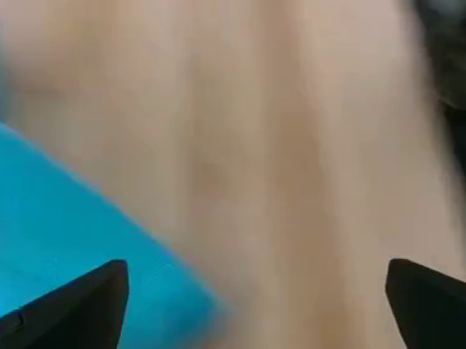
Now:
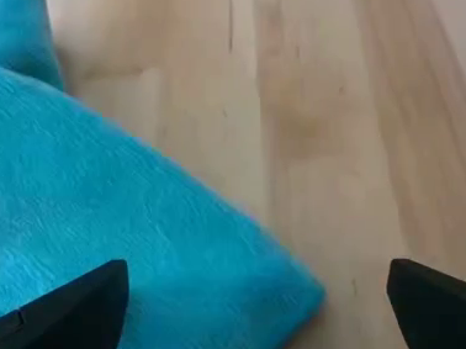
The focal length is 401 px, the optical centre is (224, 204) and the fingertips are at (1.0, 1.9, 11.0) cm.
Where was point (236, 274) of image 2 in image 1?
[164, 294]
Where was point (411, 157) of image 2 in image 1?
[287, 209]
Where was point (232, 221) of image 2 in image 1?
[157, 248]
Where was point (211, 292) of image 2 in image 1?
[145, 312]
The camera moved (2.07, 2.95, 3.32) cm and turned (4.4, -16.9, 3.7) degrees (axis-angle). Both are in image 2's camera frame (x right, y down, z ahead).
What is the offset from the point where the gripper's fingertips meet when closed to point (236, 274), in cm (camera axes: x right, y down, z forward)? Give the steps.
Same point in image 1: (164, 294)
Lens distortion: small
With the camera's turn undone = (164, 294) rotated by (-4.4, 16.9, -3.7) degrees = (290, 327)
Disparity in x = 290 − 236 = 54 px
Pixels from centre = 290 − 224 = 66 px
Depth = (focal length × move right − pixels from centre × move ahead) / disparity = (401 × 2.07 − 66 × 3.32) / 54 = (830.07 − 219.12) / 54 = 610.95 / 54 = 11.3 cm
Right of the camera = (x − centre x) × depth / focal length = (236 − 224) × 11.3 / 401 = 0.3 cm
Down from the camera = (y − centre y) × depth / focal length = (274 − 204) × 11.3 / 401 = 2.0 cm
From the fingertips = (right, down, depth) − fingertips = (0.3, 2.0, 11.3) − (1.0, 1.9, 11.0) = (-0.7, 0.1, 0.3) cm
If I closed now, would that point be between the fingertips? yes
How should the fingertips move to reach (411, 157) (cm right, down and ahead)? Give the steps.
Same point in image 1: (287, 209)
Lens distortion: small
With the camera's turn undone = (287, 209) rotated by (-4.4, 16.9, -3.7) degrees = (420, 233)
Disparity in y = 233 − 157 = 76 px
Pixels from centre = 233 − 204 = 29 px
Depth = (focal length × move down − pixels from centre × move ahead) / disparity = (401 × 2.95 − 29 × 3.32) / 76 = (1182.95 − 96.28) / 76 = 1086.67 / 76 = 14.3 cm
Right of the camera = (x − centre x) × depth / focal length = (411 − 224) × 14.3 / 401 = 6.7 cm
Down from the camera = (y − centre y) × depth / focal length = (157 − 204) × 14.3 / 401 = -1.7 cm
From the fingertips = (right, down, depth) − fingertips = (6.7, -1.7, 14.3) − (1.0, 1.9, 11.0) = (5.7, -3.6, 3.3) cm
If I closed now, would that point be between the fingertips? no
